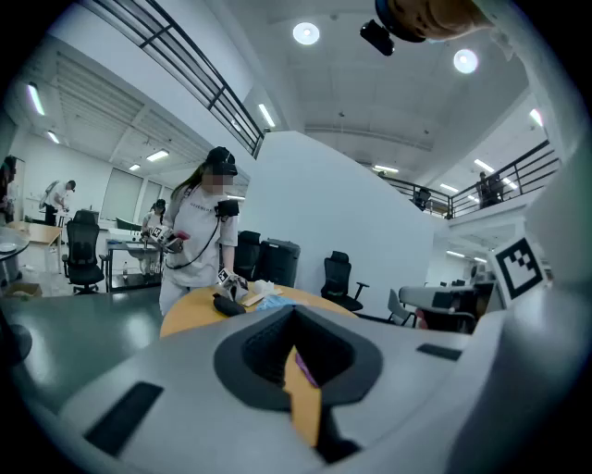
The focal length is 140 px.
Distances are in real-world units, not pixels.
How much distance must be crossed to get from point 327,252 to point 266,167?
2.224m

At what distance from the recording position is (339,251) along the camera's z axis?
234.6 centimetres

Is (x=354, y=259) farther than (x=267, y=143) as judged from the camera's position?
No

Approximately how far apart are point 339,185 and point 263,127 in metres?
3.071

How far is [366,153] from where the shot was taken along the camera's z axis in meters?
4.880

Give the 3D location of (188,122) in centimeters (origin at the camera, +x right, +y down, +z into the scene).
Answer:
(-146.1, -157.0, 133.9)

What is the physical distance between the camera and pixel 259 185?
2.871m

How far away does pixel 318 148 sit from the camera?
2.648 metres

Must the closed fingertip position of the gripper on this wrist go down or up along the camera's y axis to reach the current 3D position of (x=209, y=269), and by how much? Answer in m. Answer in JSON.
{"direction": "down", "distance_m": 0.154}

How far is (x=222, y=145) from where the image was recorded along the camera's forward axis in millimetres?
2025

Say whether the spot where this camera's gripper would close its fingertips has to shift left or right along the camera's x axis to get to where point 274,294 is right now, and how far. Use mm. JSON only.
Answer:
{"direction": "left", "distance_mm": 119}

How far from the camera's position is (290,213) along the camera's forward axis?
8.600 feet

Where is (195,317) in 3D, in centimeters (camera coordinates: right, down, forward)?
(-38.2, 31.9, 43.4)

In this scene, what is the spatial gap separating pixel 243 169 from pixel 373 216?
2700 millimetres

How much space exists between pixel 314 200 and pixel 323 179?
47.3 centimetres

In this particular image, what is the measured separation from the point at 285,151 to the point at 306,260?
2.384 metres

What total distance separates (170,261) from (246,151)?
2.734m

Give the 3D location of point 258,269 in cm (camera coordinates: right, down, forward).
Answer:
(-49.5, 48.6, 191.1)

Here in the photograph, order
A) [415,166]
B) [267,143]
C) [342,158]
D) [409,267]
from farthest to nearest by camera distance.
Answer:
[415,166], [267,143], [342,158], [409,267]

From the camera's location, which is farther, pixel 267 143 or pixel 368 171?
pixel 267 143

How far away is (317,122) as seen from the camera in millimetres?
4407

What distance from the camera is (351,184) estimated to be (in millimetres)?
2415

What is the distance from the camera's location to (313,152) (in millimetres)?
2666

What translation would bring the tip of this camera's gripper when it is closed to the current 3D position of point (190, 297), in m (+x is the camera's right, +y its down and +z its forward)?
(-0.502, 0.244, 0.437)

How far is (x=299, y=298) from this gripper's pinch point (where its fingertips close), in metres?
0.878

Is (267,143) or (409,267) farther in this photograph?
(267,143)

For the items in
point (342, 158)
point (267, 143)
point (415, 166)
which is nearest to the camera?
point (342, 158)
